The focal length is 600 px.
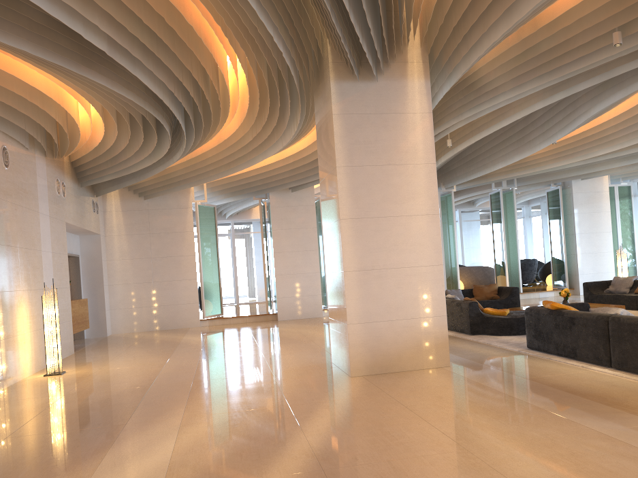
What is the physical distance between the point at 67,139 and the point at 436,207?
23.7ft

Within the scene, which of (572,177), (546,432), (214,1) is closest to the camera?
(546,432)

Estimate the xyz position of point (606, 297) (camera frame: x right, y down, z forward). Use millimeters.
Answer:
(6359, 1291, 13028)

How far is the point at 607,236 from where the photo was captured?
59.9 feet

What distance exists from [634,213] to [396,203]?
48.7 feet

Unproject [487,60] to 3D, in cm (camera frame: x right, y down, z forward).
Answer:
(225, -240, 810)

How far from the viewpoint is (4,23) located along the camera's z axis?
219 inches

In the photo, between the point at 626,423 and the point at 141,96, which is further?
the point at 141,96

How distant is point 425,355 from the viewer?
284 inches

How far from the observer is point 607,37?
264 inches

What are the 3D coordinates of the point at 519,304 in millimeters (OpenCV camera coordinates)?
(4712, 1552, 13949)

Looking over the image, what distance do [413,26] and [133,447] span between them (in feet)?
18.3

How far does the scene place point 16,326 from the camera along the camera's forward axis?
8923 mm

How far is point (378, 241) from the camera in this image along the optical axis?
7219 mm

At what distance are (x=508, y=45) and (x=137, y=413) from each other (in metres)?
6.11

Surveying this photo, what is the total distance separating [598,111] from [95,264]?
39.6 ft

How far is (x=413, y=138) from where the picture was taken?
24.2 ft

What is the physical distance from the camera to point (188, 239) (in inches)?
652

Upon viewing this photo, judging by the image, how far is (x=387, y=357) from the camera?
715cm

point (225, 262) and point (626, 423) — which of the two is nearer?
point (626, 423)

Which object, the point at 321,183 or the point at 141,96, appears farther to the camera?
the point at 321,183

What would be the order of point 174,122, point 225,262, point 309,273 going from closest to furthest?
point 174,122
point 309,273
point 225,262

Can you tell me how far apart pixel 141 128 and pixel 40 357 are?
4054mm
